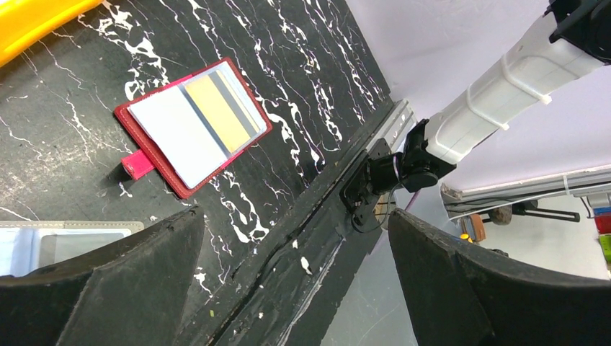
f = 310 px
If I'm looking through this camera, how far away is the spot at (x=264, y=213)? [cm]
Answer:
Roughly 37.9 centimeters from the viewpoint.
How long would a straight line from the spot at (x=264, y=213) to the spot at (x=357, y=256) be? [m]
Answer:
Close to 0.189 meters.
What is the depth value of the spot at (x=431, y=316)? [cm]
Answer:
The depth is 10.1 centimeters.
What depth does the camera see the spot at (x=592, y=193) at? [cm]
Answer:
I'd say 62.7 centimeters.
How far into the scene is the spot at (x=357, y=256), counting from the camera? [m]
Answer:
Around 0.487 meters.
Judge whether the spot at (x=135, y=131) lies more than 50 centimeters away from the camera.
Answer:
No
